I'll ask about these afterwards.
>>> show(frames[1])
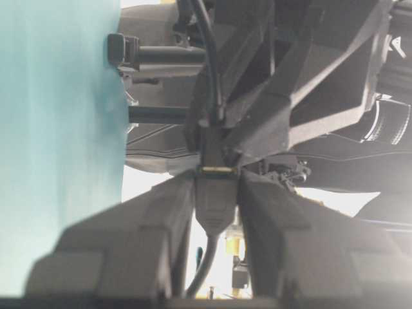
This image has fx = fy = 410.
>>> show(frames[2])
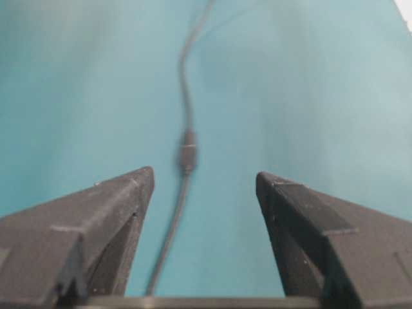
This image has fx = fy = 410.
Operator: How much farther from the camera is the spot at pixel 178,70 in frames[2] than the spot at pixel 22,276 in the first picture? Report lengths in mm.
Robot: 147
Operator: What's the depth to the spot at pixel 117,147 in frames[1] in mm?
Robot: 547
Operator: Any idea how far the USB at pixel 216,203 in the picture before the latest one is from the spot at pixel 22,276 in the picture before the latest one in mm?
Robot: 254
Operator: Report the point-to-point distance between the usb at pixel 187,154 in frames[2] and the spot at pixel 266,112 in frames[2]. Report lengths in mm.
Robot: 109
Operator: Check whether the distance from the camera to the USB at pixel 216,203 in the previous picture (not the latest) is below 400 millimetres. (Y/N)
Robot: Y
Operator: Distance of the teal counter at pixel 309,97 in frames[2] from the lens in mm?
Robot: 479
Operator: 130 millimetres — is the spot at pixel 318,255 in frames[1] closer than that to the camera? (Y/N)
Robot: Y
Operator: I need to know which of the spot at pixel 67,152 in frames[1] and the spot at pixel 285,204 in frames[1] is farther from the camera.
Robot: spot at pixel 67,152 in frames[1]
